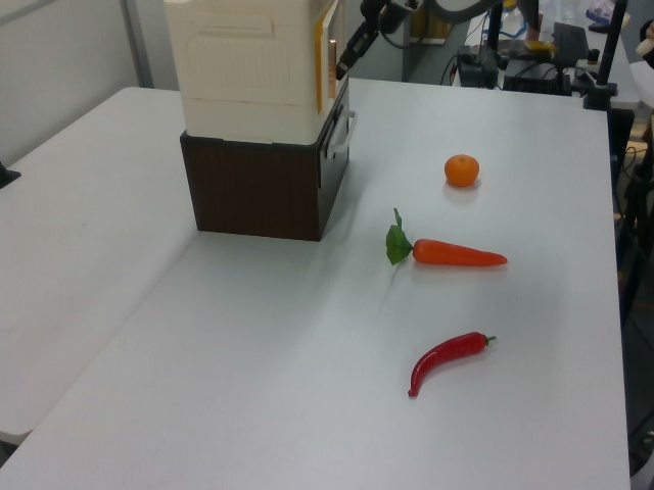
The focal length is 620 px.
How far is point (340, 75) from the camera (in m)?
1.12
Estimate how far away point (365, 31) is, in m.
1.04
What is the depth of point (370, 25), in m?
1.03
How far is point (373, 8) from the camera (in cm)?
101.7
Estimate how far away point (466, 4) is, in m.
0.87
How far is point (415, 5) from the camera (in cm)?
99.1
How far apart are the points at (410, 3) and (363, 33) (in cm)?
9.1
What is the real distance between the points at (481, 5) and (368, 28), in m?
0.23
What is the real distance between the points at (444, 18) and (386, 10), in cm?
14.0
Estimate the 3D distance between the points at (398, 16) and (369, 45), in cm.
7.4
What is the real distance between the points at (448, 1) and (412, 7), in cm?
14.5
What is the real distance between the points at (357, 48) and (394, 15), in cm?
7.9
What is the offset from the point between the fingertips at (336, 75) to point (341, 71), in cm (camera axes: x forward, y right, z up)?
-2.0, 0.9, 0.0
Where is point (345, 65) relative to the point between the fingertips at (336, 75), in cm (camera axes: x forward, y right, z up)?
-3.0, 1.6, 0.8
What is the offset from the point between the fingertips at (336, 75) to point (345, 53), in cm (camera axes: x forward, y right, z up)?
-7.8, 1.4, 1.5
